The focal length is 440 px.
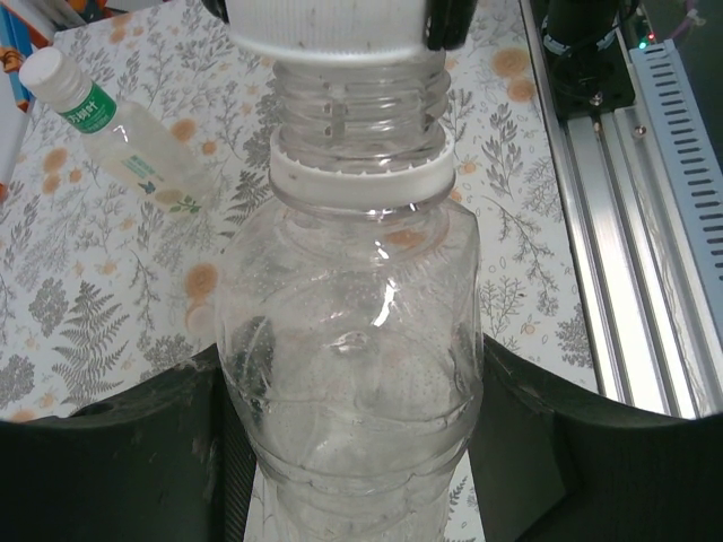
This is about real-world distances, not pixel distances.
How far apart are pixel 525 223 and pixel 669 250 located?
0.385 feet

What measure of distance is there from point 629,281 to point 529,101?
209 millimetres

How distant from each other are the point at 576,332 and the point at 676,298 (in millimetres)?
82

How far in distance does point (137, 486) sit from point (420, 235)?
58mm

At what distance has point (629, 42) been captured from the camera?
0.449 metres

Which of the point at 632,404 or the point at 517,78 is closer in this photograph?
the point at 632,404

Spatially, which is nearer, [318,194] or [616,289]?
[318,194]

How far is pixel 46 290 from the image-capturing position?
531 millimetres

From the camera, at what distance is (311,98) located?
0.222ft

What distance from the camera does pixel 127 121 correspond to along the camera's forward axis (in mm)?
394

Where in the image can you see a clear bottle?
(351,340)

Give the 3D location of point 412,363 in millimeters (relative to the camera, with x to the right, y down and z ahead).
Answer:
(10, 16, 80)

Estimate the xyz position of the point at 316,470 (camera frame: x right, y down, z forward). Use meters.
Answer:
(-0.008, 0.039, 0.086)

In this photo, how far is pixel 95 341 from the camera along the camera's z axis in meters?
0.486

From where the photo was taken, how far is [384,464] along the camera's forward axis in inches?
3.38

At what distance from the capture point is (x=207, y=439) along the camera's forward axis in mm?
86

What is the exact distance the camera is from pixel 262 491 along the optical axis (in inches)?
15.08

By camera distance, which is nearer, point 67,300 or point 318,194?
point 318,194
